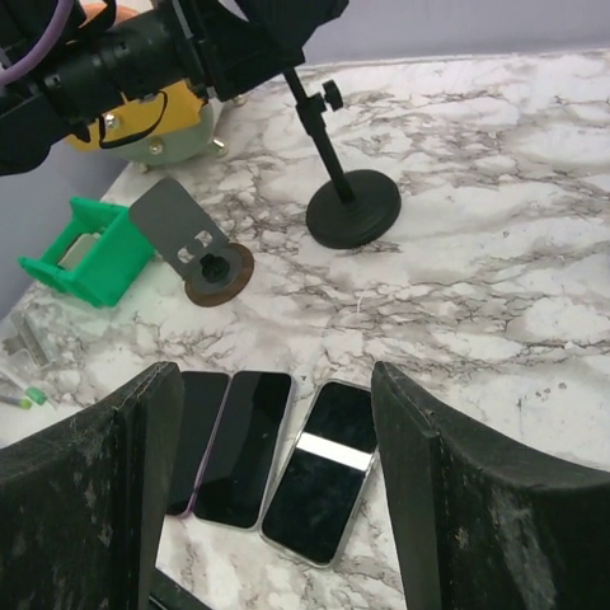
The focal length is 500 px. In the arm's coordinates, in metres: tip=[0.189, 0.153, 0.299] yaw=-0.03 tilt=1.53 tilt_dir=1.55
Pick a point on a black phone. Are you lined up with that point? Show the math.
Black phone: at (206, 388)
Where the gripper would land if lowered vertically: (434, 557)
Offset right in the picture ≈ -0.201 m
Offset up in the picture ≈ 0.176 m
Picture right, in the arm's axes = (cos(yaw), sin(yaw)) = (cos(-0.03), sin(-0.03)) = (1.000, -0.030)
Picture up, in the arm's axes = (-sin(yaw), cos(yaw)) = (0.030, 1.000)
Move = offset right · picture right + offset up · picture up = -0.201 · (1.000, -0.030) + 0.176 · (0.030, 1.000) = (-0.196, 0.182) m
Goal = tip + move = (0.189, 0.153) + (-0.196, 0.182) = (-0.007, 0.335) m
Distance to move = √((-0.196)² + 0.182²) = 0.267 m
Lined up (within 0.02 m)? 0.267 ≥ 0.02, so no
